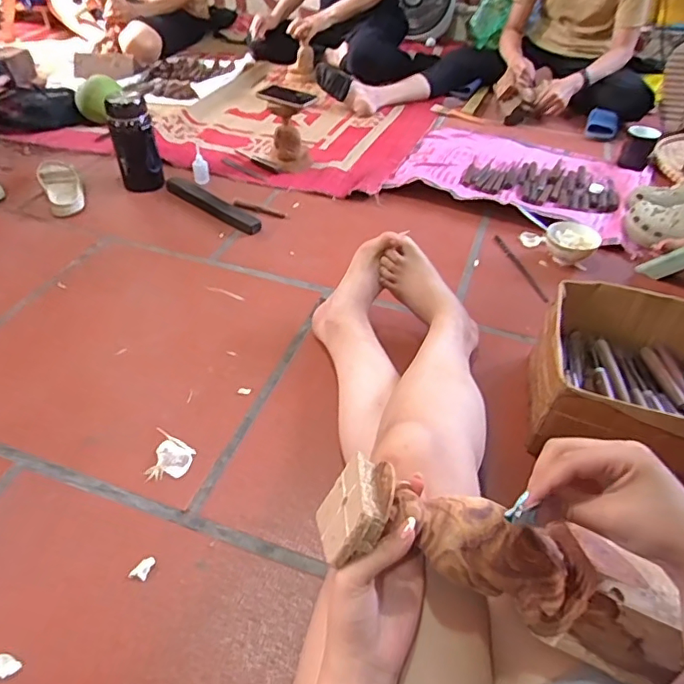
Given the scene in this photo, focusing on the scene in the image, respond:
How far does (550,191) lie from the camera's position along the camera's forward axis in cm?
137.7

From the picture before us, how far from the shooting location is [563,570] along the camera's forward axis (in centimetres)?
40.8

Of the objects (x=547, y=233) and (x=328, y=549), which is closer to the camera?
(x=328, y=549)

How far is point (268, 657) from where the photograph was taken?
1.820 feet

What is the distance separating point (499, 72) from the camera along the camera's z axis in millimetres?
2011

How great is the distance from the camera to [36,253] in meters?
1.12

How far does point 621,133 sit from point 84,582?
6.364 feet

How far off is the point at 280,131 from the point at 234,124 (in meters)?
0.39

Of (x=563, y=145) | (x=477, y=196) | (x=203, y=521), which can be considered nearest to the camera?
(x=203, y=521)

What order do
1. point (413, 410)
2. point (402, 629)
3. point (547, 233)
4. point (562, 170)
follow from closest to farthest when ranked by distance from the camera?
point (402, 629) < point (413, 410) < point (547, 233) < point (562, 170)

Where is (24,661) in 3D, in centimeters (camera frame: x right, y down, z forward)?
(-33.5, 33.7, 54.9)

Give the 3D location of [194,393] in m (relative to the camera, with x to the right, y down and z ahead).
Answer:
(-0.232, 0.081, 0.816)

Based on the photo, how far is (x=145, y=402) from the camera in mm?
793

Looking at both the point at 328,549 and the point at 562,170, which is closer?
the point at 328,549

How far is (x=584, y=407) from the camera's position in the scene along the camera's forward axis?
2.164 ft

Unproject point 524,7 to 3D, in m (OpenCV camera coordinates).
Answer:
(0.688, -1.257, 1.953)

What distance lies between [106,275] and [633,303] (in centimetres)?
96.9

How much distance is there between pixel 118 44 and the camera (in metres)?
2.06

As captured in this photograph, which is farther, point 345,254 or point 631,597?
point 345,254

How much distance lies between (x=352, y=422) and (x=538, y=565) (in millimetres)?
369

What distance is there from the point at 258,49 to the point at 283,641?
2171 mm

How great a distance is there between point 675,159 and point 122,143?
1715 mm

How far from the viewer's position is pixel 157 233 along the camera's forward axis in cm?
117.0
